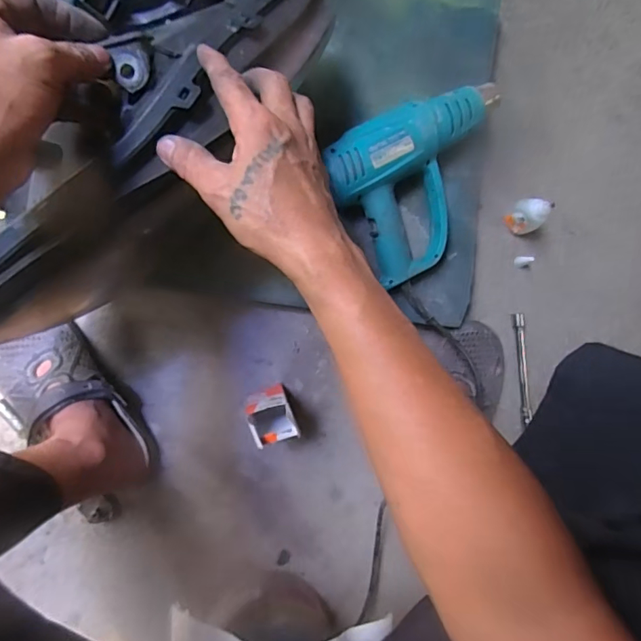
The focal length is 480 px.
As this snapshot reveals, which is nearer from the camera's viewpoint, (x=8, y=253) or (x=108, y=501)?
(x=8, y=253)

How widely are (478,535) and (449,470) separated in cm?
3.4

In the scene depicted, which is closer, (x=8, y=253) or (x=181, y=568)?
(x=8, y=253)

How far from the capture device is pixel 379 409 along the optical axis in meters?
0.276

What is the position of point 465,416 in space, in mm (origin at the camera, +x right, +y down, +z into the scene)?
(80, 53, 266)

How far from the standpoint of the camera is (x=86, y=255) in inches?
14.36

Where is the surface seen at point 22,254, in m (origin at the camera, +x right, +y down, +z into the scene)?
(-0.206, -0.046, 0.335)

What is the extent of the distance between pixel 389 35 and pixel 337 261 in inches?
18.18

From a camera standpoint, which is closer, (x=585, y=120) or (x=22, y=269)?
(x=22, y=269)

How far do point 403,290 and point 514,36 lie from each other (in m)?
0.406

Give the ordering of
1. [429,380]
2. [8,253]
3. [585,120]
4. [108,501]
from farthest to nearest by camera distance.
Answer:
[585,120]
[108,501]
[8,253]
[429,380]

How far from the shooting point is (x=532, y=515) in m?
0.241

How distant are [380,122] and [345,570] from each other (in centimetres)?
56.3

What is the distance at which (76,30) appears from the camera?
1.032 ft

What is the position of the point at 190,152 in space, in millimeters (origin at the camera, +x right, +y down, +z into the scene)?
(-85, -109, 314)

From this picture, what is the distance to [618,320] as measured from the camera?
0.707 metres

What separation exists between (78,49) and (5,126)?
8.0cm

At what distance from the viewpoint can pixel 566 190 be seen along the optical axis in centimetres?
67.8

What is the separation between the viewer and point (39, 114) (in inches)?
10.69

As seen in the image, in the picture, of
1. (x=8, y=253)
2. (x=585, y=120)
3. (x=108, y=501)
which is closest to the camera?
(x=8, y=253)

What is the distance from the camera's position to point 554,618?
0.221 m

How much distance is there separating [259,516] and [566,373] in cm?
41.8

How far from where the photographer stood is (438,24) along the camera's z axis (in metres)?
0.610
